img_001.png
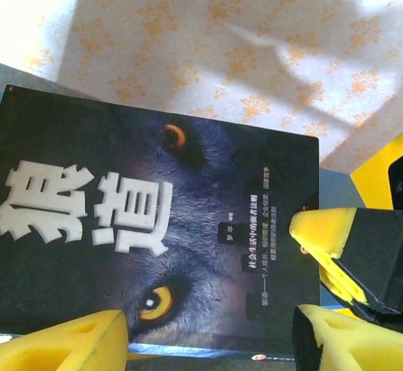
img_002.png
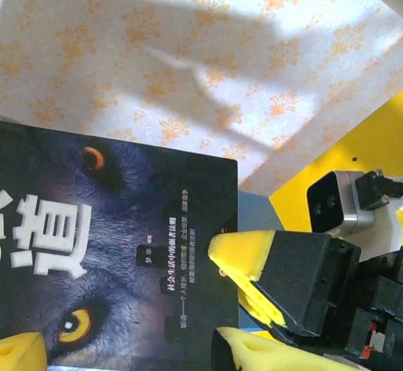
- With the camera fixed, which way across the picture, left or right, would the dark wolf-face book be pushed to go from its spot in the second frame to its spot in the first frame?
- right
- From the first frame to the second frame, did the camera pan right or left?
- right
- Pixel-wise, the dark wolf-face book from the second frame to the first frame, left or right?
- right
